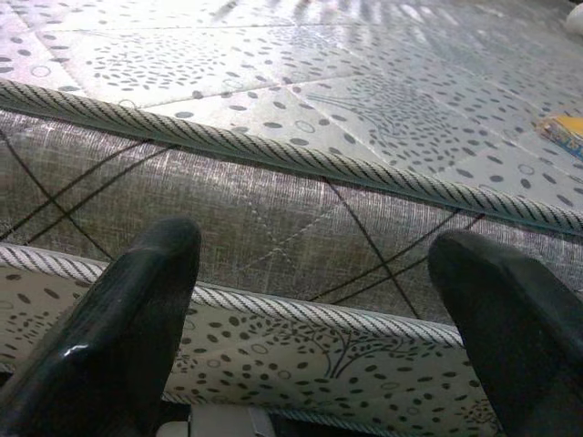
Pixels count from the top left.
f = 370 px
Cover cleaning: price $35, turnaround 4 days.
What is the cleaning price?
The cleaning price is $35.

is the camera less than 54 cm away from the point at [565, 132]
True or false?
True.

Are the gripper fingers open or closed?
The gripper fingers are open, with a gap between them.

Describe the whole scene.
Two dark gripper fingers reach in from the bottom corners toward padded, mattress-like layers. The pale fabric has grey leaf and dot patterns, while a grey side band is crossed by dark lines between striped cord edges. A small yellow and blue item lies on top at the right.

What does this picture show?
It shows a close view of what look like patterned mattresses with corded edges, with two dark gripper fingers in front.

